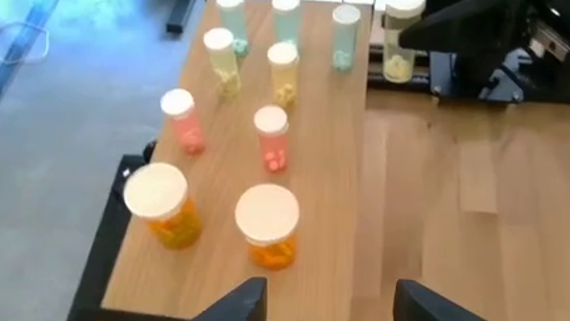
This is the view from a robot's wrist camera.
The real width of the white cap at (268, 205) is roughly 5 centimetres.
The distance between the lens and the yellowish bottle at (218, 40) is 40 centimetres.
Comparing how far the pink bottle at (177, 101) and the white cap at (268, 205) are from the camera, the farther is the pink bottle.
